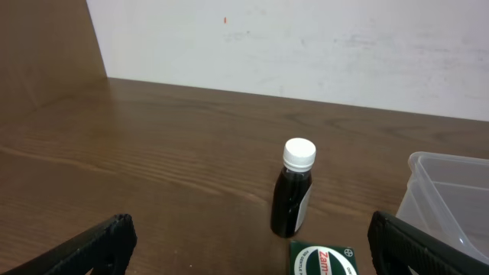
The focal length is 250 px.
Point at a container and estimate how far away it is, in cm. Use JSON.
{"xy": [444, 208], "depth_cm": 19.3}
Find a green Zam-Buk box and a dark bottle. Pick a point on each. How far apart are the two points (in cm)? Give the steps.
Green Zam-Buk box: at (315, 260), depth ~ 22.8 cm
Dark bottle: at (294, 182), depth ~ 24.2 cm
Offset across the image ~ 7.2 cm
Depth offset = 24.2 - 22.8 = 1.4 cm
Total distance = sqrt(offset across the image**2 + depth offset**2) = sqrt(7.2**2 + 1.4**2) = 7.3 cm
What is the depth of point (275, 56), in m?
0.567
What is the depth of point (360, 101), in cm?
57.4
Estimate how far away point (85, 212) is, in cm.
30.2
